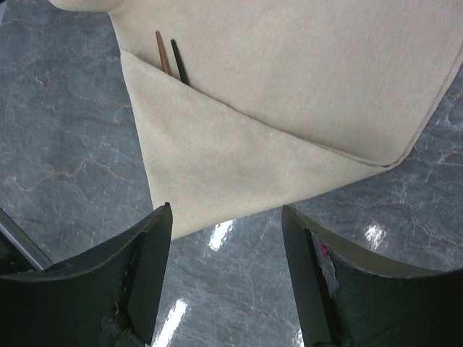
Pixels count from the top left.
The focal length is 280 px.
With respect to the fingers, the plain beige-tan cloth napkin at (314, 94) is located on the right.
